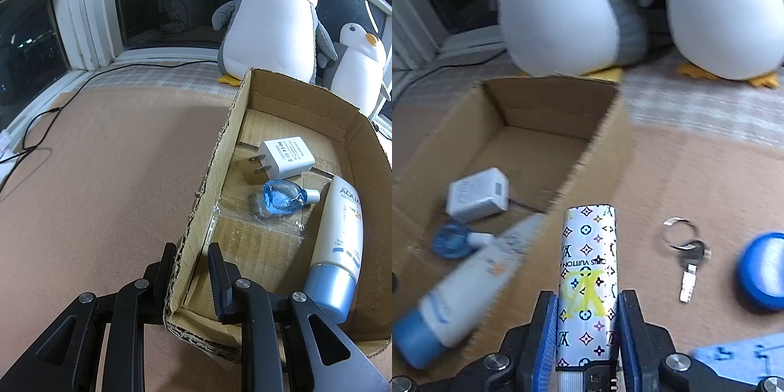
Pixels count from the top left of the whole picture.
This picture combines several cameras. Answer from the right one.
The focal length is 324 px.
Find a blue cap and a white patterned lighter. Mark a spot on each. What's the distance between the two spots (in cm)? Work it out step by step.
Blue cap: pixel (418, 338), depth ≈ 18.4 cm
White patterned lighter: pixel (589, 288), depth ≈ 11.5 cm
Gap in the image plane ≈ 12.6 cm
Depth gap = 18.4 − 11.5 = 6.9 cm
Straight-line distance = √(gap in the image plane² + depth gap²) = √(12.6² + 6.9²) = 14.4 cm
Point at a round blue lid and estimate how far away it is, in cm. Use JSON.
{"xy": [774, 270], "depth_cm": 17.1}
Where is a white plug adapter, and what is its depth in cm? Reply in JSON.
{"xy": [479, 194], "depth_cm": 25.5}
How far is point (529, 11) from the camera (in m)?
0.278
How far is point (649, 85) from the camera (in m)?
0.315
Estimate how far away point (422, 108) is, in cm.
45.3
